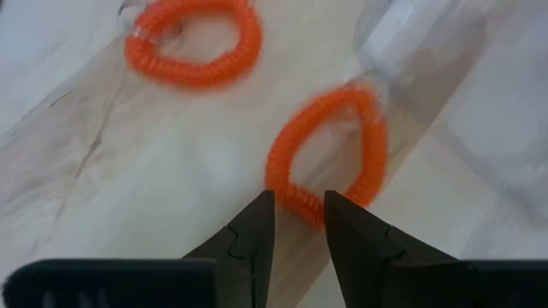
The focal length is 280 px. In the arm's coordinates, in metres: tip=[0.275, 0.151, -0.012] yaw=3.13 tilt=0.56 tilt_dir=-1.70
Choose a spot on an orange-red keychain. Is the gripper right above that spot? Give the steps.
Orange-red keychain: at (326, 156)
Where the gripper would land: (301, 205)
Gap right in the picture ≈ 0.011 m
Gap up in the picture ≈ 0.019 m
Picture right, in the arm's axes = (cos(yaw), sin(yaw)) = (cos(3.13), sin(3.13)) = (-1.000, 0.012)
Picture up, in the arm's axes = (-sin(yaw), cos(yaw)) = (-0.012, -1.000)
Move = gap right × picture right + gap up × picture up = 0.011 × (-1.000, 0.012) + 0.019 × (-0.012, -1.000) = (-0.011, -0.019) m
Target = tip + move = (0.275, 0.151) + (-0.011, -0.019) = (0.264, 0.132) m
Distance to move = √((-0.011)² + (-0.019)²) = 0.022 m
Lined up (within 0.02 m)? 0.022 ≥ 0.02, so no
